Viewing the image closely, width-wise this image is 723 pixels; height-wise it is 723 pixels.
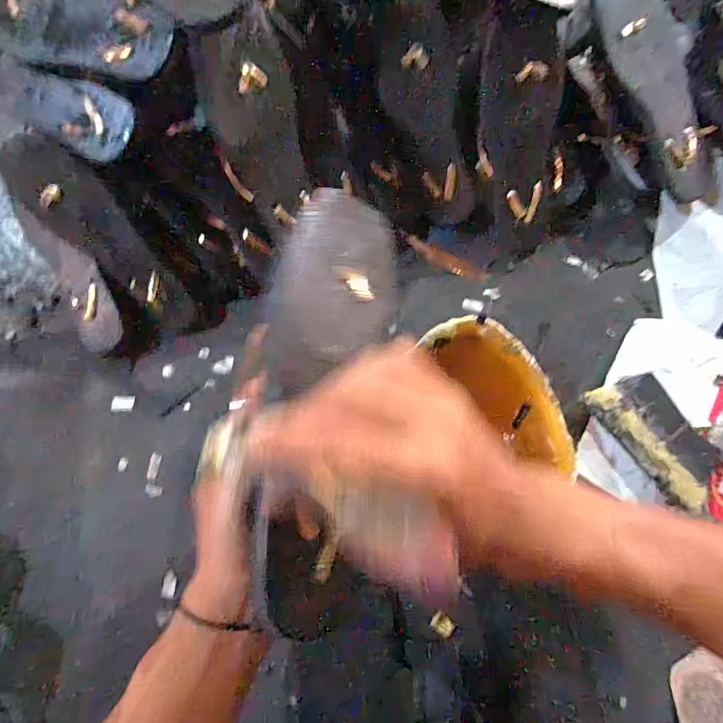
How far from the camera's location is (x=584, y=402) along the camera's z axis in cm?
48.1

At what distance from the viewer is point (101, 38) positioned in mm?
406

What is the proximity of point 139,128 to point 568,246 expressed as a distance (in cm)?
48.4

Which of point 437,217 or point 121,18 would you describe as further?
point 437,217

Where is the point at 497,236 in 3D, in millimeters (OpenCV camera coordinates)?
(170, -156, 530)

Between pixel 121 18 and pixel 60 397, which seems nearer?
pixel 121 18

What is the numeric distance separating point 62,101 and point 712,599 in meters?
0.628

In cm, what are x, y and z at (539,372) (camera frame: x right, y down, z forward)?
(17.3, 0.9, 42.4)

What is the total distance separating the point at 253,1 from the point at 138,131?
16.0 cm

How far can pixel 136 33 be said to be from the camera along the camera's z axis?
389 millimetres

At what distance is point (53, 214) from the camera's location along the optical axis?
488mm

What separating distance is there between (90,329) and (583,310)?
0.575m

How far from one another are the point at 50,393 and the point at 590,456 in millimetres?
617

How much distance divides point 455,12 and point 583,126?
0.199 m

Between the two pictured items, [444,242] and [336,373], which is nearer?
[336,373]

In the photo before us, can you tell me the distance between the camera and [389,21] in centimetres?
42.6

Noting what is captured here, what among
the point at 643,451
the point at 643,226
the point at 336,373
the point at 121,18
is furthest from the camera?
the point at 643,226

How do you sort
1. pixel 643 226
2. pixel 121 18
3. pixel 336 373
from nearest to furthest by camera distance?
pixel 336 373
pixel 121 18
pixel 643 226

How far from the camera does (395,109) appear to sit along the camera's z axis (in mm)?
474

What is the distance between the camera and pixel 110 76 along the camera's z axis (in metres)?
0.415

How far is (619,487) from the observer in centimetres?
46.9

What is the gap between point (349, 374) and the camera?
0.696 ft

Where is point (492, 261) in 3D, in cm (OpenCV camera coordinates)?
(16.4, -12.6, 53.6)
